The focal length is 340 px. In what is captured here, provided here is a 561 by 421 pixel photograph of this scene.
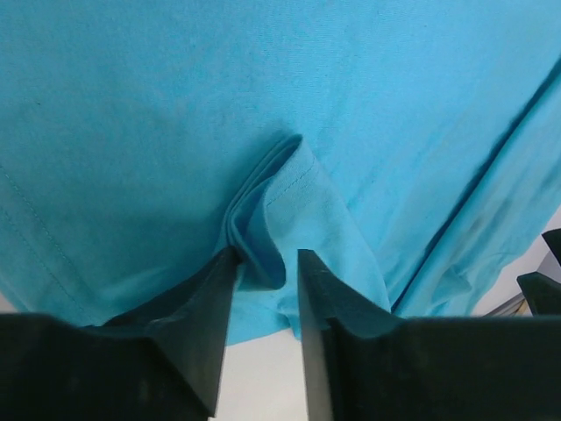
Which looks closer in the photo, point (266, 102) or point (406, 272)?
point (266, 102)

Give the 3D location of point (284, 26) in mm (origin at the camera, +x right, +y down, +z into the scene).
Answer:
(1, -70, 127)

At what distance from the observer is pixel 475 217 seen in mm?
291

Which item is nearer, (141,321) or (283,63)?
(141,321)

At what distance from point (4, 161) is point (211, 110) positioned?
0.065m

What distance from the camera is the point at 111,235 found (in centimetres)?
12.7

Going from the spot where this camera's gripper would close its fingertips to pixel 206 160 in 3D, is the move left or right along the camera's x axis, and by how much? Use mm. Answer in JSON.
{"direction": "left", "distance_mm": 24}

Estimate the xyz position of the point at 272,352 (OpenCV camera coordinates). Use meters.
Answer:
(-0.007, 0.093, 0.232)

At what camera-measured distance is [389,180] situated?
210 millimetres

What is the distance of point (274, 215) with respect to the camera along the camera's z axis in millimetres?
155

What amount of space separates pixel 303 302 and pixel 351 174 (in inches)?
3.32

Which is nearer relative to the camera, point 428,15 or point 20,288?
point 20,288

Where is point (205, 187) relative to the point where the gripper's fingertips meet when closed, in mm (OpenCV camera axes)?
(-25, -30, -9)

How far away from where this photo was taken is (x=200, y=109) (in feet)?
0.405

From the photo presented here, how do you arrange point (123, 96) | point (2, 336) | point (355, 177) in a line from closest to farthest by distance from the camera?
point (2, 336)
point (123, 96)
point (355, 177)

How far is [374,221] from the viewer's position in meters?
0.222

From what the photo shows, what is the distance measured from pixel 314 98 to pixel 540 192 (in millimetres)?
384

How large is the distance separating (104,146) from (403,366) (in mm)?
109

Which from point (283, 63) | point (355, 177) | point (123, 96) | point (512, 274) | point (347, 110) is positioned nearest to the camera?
point (123, 96)

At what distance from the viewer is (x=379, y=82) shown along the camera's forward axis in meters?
0.167

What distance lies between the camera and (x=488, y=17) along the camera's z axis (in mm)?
194

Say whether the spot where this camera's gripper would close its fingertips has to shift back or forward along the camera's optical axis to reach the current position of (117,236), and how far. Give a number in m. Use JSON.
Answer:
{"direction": "back", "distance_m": 0.021}

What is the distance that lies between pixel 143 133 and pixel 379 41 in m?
0.113

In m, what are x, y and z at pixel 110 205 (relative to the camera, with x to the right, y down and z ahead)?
(-0.062, -0.003, 0.122)

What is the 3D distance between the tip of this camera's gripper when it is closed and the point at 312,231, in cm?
3.6

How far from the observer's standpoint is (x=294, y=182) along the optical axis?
150 millimetres

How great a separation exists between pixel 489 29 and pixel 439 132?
63 mm
